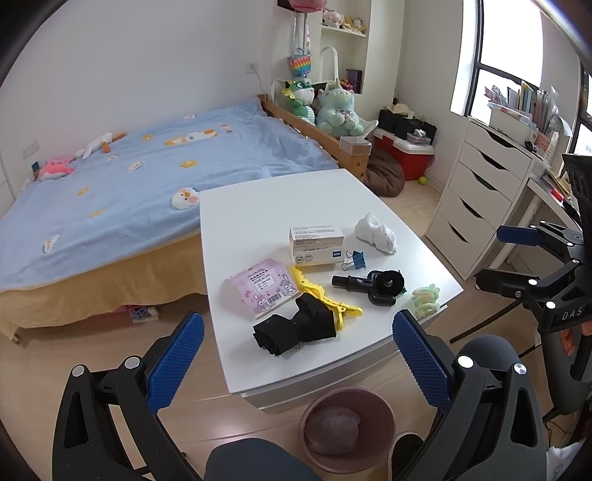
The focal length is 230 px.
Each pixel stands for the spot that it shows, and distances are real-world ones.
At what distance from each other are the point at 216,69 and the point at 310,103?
0.665 metres

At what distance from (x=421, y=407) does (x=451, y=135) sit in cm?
165.4

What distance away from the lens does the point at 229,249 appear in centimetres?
32.1

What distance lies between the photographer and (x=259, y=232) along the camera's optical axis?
351 mm

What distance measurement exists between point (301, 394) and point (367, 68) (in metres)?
1.816

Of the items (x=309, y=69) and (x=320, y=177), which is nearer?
(x=320, y=177)

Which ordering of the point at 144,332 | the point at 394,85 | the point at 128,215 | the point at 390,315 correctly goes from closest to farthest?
the point at 390,315, the point at 128,215, the point at 144,332, the point at 394,85

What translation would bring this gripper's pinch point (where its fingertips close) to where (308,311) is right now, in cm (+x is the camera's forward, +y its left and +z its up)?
(9.4, -1.0, -2.7)

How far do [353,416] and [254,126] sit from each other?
1258mm

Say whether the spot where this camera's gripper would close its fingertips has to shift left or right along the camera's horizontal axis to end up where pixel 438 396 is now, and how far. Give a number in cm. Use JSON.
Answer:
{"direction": "right", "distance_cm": 5.0}

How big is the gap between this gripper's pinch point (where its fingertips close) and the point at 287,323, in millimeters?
90

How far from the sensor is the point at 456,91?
39.92 inches

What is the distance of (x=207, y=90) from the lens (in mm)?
1100

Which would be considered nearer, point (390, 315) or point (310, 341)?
point (310, 341)

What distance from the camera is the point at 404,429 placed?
0.483 meters

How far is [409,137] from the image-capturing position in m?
1.321

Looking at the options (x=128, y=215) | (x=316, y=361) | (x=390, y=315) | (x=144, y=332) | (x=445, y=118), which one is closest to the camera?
(x=316, y=361)

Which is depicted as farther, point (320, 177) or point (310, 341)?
point (320, 177)

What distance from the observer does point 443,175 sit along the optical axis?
1.404 metres

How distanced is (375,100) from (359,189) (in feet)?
4.739

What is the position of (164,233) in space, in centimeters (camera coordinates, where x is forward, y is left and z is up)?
(47.6, 32.2, 4.2)

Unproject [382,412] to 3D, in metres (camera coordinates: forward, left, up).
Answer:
(0.395, -0.190, -0.367)

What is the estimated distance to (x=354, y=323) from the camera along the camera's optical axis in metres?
0.248

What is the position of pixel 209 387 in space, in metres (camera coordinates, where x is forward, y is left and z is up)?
(0.575, 0.277, -0.422)

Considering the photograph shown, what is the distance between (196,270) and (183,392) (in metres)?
0.403

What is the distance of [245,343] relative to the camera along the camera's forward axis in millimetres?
226

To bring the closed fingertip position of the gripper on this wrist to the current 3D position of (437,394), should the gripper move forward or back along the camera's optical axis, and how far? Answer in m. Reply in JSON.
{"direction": "back", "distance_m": 0.071}
